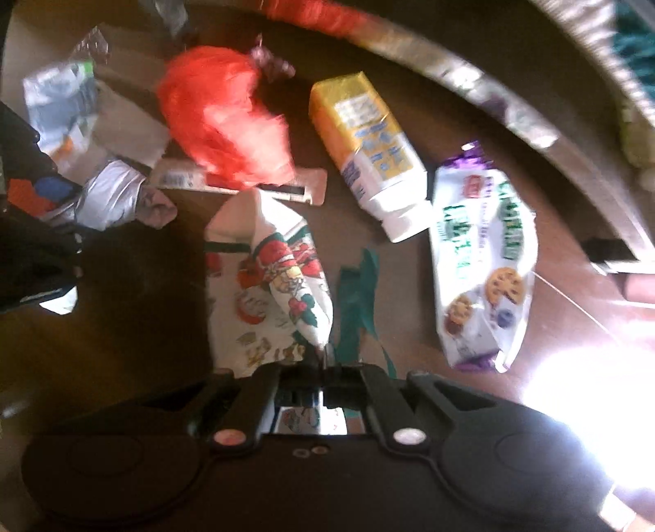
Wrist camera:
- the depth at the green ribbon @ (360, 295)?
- 0.25 metres
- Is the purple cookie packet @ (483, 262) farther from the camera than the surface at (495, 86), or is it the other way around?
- the purple cookie packet @ (483, 262)
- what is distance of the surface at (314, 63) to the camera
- 0.23 metres
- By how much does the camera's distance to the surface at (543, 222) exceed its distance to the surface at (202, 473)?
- 0.22 metres
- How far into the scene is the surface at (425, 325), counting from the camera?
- 0.25 metres
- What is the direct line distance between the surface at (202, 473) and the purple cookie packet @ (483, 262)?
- 0.25 metres
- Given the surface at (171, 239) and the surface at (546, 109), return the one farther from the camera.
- the surface at (171, 239)
